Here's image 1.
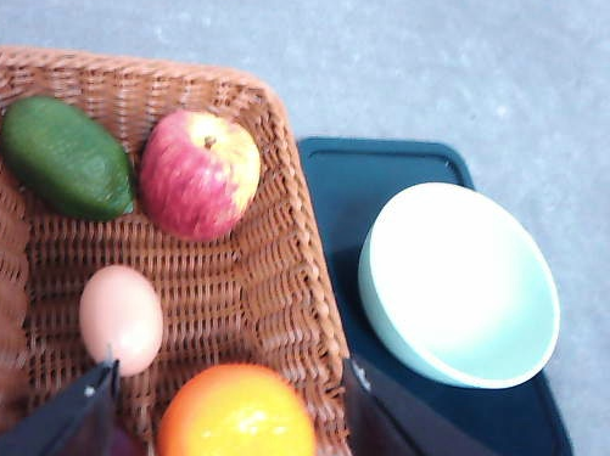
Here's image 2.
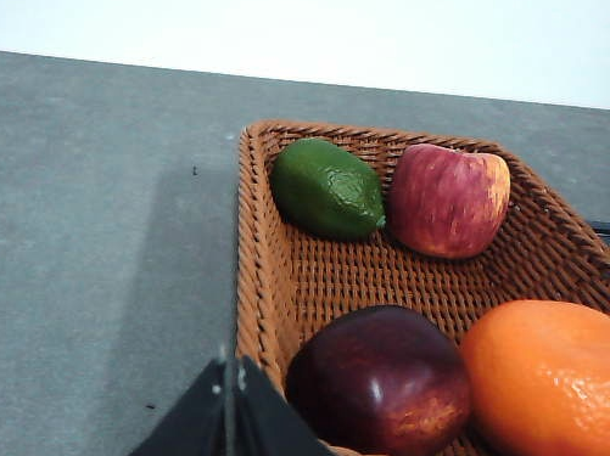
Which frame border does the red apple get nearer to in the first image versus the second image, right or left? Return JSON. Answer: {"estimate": "left"}
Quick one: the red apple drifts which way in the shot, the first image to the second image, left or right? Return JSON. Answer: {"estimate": "right"}
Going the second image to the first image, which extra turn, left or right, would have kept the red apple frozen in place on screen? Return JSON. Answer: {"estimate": "left"}
